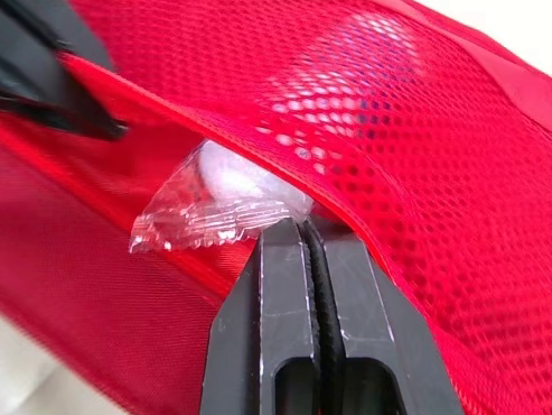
[INFO] estimated depth of the point at <129, 237>: 109 millimeters
[INFO] range the point at <115, 337> to the point at <48, 99>: 58 millimeters
[INFO] point-to-point distance the point at <43, 340>–the point at <39, 167>: 45 millimeters
